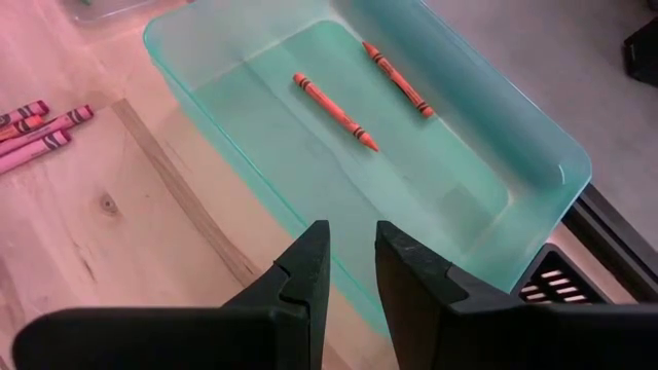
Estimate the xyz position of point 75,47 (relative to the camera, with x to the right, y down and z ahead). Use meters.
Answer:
(-0.192, -0.103, 0.252)

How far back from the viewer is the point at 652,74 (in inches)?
66.78

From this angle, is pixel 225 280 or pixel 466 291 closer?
pixel 466 291

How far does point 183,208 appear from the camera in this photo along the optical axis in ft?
0.740

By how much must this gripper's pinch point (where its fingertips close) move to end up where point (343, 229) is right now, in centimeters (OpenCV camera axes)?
(0.2, 1.6, 13.3)

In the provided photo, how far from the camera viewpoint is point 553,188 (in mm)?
241

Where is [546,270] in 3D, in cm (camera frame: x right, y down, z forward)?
(14.5, 5.9, 21.9)

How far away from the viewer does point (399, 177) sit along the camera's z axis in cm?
26.7

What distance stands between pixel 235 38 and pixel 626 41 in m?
2.384

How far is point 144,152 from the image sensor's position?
23.4 centimetres

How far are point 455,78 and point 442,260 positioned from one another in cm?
23.8

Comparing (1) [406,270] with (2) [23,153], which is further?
(2) [23,153]

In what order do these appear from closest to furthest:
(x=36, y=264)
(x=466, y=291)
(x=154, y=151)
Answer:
1. (x=466, y=291)
2. (x=36, y=264)
3. (x=154, y=151)

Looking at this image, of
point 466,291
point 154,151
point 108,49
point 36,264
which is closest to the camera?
point 466,291

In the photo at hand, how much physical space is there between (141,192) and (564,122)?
5.926ft

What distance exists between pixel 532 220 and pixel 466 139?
0.295ft

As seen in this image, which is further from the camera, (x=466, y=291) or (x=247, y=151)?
(x=247, y=151)

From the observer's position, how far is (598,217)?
0.270 m

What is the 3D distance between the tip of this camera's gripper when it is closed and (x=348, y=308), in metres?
0.132

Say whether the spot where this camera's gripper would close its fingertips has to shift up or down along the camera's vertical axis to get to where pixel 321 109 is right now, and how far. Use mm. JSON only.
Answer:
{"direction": "up", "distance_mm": 79}

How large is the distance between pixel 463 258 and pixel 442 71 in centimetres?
15.6

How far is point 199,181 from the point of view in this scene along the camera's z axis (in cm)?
23.4

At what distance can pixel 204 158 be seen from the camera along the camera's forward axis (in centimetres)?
24.1

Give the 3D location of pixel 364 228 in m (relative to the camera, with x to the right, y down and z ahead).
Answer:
(0.028, 0.034, 0.246)

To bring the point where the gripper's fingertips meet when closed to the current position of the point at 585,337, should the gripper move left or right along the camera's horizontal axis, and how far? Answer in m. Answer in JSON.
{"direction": "right", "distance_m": 0.017}

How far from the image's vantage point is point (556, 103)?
5.118ft

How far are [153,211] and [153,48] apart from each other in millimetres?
102
